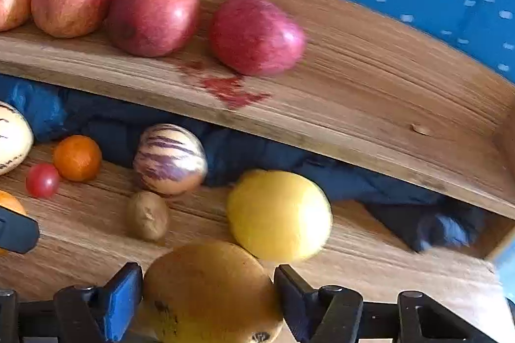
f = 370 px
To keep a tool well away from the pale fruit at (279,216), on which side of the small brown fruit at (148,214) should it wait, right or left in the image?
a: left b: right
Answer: a
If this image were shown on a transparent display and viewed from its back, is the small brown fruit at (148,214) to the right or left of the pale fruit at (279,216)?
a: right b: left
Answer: a
